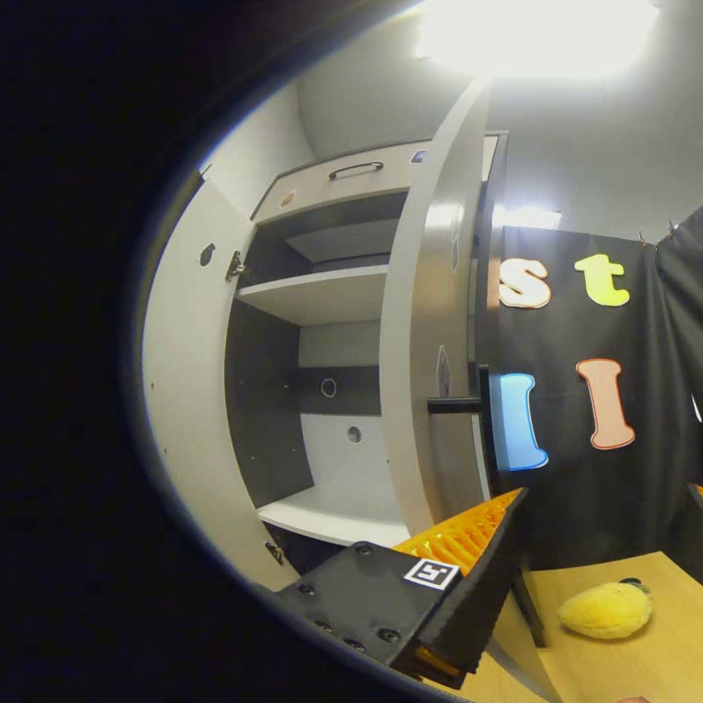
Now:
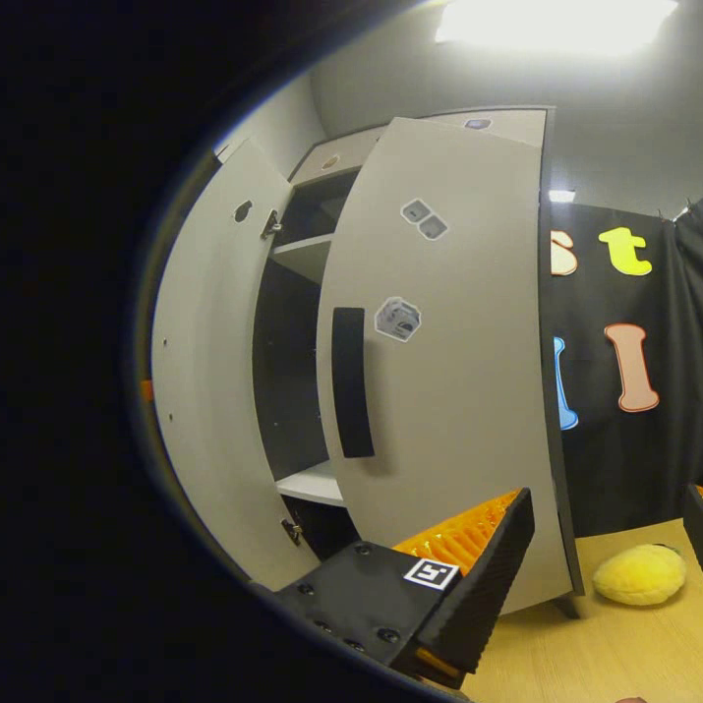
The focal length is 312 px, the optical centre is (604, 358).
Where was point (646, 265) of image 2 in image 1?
[623, 295]
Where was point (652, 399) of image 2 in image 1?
[627, 435]
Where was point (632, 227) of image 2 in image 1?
[610, 253]
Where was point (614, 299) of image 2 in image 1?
[588, 332]
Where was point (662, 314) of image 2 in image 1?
[640, 346]
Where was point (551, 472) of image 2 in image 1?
hidden
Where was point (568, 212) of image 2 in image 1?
[546, 239]
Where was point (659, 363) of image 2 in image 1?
[635, 398]
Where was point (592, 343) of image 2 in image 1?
[563, 380]
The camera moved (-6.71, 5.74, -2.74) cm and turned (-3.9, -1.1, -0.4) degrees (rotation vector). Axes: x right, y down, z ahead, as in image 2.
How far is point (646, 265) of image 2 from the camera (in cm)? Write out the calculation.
Match in image 1: (623, 295)
Lens distortion: too large to triangulate
Depth by eye ≈ 119.0 cm
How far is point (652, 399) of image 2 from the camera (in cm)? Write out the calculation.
Match in image 1: (627, 435)
Lens distortion: too large to triangulate
Depth by eye ≈ 100.5 cm
